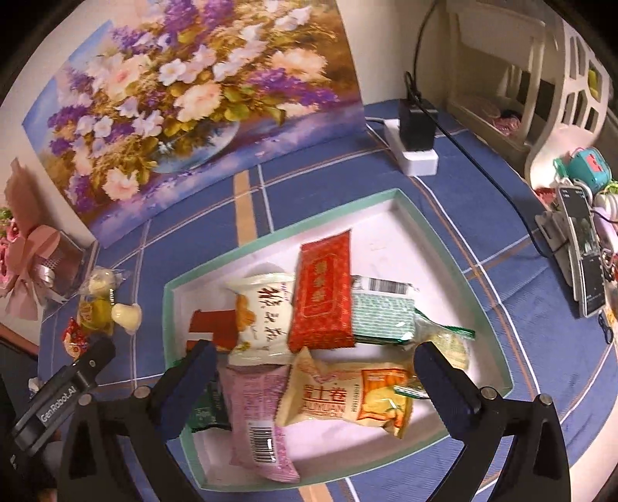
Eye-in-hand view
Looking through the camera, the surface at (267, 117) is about 30.2 cm away.
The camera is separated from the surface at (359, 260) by 23.7 cm.
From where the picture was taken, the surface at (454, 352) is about 15.0 cm away.
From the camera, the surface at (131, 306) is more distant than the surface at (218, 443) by 9.0 cm.
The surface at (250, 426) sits 14.9 cm from the camera.
